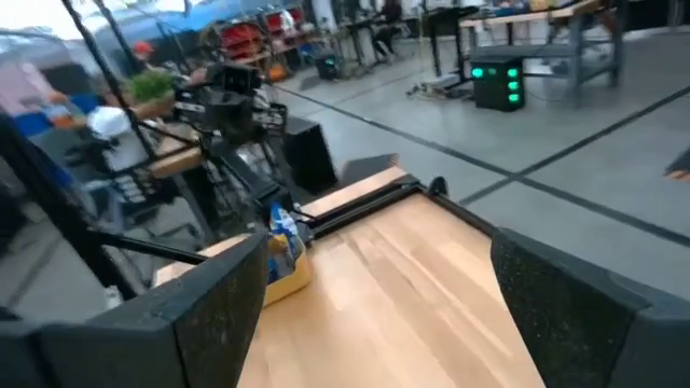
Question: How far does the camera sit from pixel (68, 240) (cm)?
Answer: 64.9

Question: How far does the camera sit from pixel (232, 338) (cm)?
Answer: 8.0

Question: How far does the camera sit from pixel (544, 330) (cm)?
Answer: 8.2

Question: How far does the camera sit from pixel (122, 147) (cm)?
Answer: 211.1

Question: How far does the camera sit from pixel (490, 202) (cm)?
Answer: 225.3

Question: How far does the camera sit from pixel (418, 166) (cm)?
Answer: 286.0

